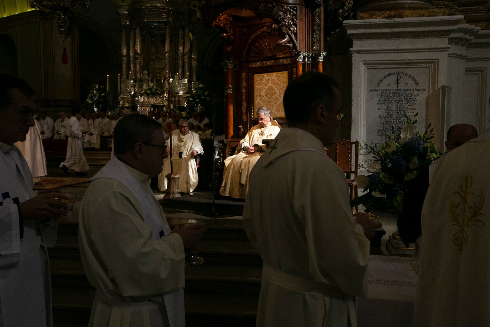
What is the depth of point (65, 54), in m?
9.398
